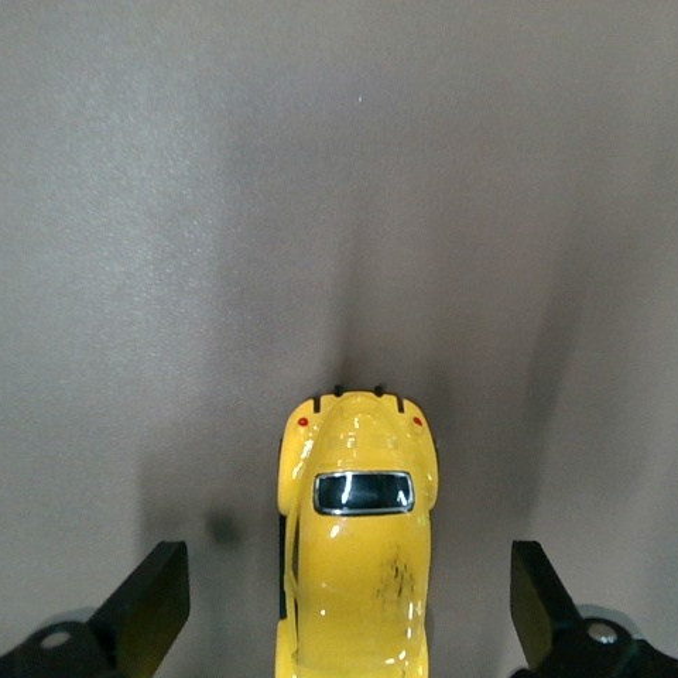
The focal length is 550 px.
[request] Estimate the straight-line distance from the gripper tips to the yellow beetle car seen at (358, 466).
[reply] 4 centimeters.
